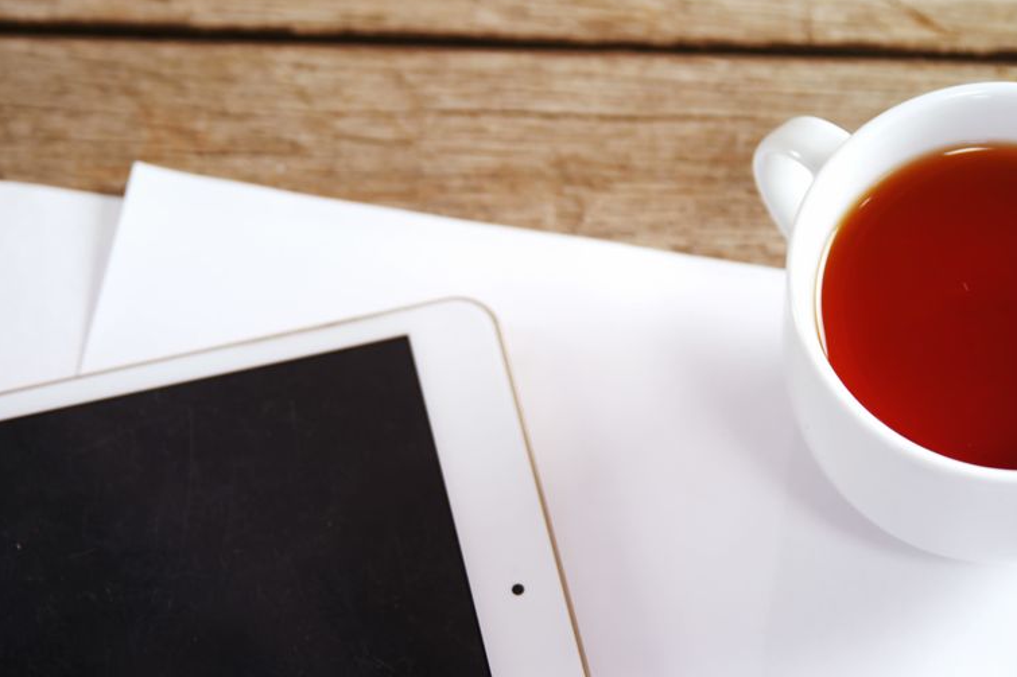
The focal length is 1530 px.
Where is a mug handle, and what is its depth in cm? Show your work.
Location: (794, 164)
Opposite edges: (767, 211), (816, 117)
Apparent size = √((816 - 767)² + (211 - 117)²) = 106 px
Actual size ≈ 2.3 cm
Distance from the camera = focal length × actual size / apparent size = 1530 × 2.3 / 106 = 33.2 cm
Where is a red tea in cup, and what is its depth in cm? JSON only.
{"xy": [1008, 307], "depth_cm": 30.5}
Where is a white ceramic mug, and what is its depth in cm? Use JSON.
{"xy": [936, 479], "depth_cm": 27.4}
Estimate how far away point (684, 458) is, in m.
0.35
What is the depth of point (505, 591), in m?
0.33
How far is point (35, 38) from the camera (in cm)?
39.8
